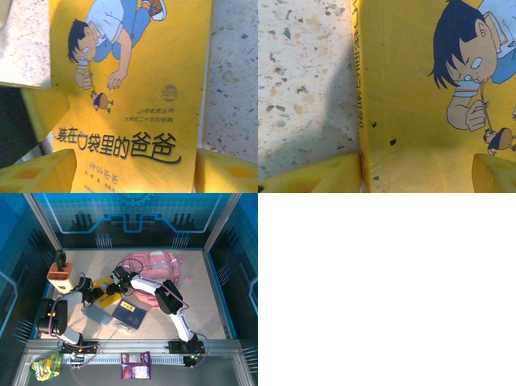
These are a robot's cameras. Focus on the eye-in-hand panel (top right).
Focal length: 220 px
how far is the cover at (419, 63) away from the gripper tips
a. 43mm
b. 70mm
a. 43mm
